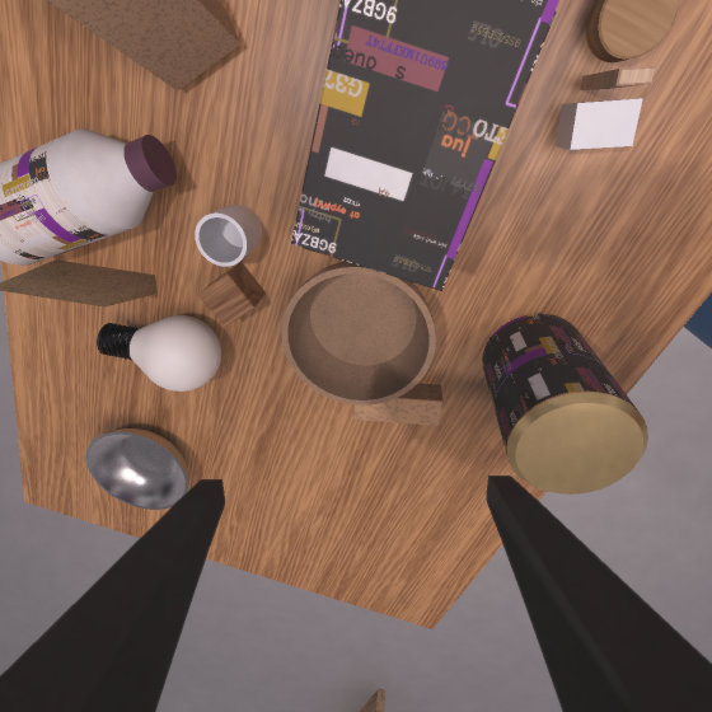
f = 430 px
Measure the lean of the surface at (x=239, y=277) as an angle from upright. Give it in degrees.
1
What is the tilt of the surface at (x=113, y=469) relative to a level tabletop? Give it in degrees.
51
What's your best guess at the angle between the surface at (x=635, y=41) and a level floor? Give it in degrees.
0
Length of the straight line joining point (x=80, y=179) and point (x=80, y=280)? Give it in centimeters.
9.0
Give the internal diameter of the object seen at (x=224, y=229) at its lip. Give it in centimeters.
2.9
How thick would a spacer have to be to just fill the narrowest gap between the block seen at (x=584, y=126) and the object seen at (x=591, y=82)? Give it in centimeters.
0.6
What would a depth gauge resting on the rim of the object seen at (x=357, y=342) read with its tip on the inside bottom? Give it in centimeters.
3.7
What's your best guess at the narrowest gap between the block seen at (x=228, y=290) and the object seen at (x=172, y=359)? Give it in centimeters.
1.6
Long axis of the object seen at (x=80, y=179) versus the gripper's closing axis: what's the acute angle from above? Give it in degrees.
18
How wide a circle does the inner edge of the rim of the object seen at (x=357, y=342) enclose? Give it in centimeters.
9.8
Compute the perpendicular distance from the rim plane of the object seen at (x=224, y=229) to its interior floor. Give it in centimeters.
3.4
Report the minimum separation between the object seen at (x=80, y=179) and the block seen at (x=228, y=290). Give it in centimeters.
5.8
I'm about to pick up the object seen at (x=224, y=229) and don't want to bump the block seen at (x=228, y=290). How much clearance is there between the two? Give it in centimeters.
0.8
